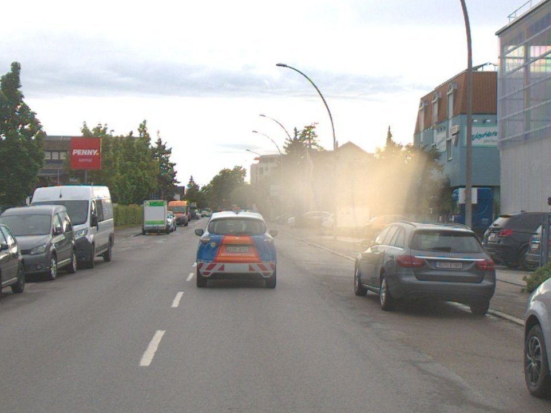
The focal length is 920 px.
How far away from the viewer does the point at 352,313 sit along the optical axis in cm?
1444

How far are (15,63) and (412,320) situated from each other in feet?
126

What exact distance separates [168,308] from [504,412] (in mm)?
8381

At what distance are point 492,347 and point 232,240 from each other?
8.25 metres

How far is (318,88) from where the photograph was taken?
55.1 metres

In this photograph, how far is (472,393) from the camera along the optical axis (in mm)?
8123

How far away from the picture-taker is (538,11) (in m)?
49.8

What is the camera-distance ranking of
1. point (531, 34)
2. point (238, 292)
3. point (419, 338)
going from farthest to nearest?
1. point (531, 34)
2. point (238, 292)
3. point (419, 338)

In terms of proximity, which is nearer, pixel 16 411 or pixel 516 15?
pixel 16 411

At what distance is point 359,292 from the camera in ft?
61.0

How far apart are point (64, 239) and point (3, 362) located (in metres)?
14.6

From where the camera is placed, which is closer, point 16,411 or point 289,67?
point 16,411

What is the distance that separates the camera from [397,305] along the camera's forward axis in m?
15.0

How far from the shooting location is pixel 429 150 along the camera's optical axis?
6733 centimetres

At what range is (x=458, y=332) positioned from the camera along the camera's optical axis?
1244 centimetres

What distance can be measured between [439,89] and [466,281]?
61194mm

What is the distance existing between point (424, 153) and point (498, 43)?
12.6 m

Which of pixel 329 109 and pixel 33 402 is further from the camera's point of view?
pixel 329 109

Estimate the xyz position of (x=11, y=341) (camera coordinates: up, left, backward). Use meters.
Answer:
(-1.59, 3.26, -11.31)

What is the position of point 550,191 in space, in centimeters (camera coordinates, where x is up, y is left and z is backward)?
(71, -1415, -4790)

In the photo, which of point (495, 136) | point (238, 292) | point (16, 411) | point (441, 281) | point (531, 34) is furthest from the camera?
point (495, 136)

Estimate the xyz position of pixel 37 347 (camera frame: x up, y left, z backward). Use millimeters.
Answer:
(-1567, 2777, -10704)

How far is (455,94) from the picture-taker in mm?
68019
